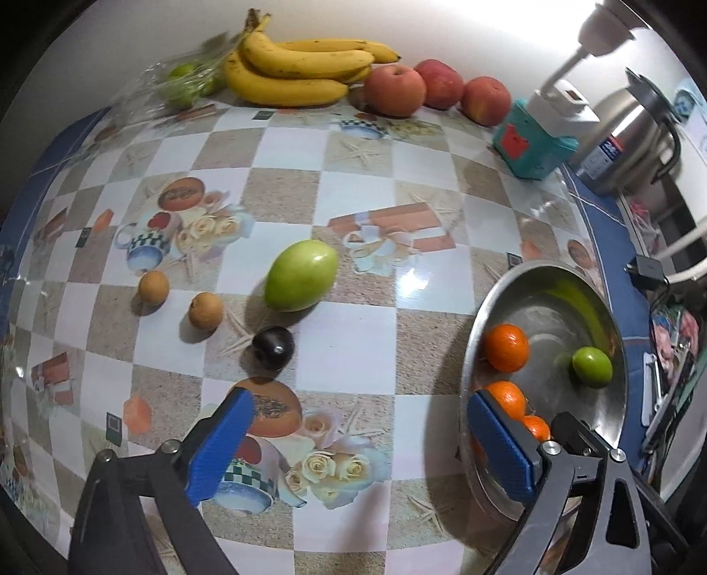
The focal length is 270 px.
The estimated distance from the spot at pixel (408, 275) to the larger green fruit seen at (301, 275) is 8.7 cm.
The real-world distance between the spot at pixel (403, 402) and the spot at pixel (336, 281) is approximately 9.8 cm.
distance from the spot at pixel (234, 288) to the spot at pixel (152, 143) is roughly 24.6 cm
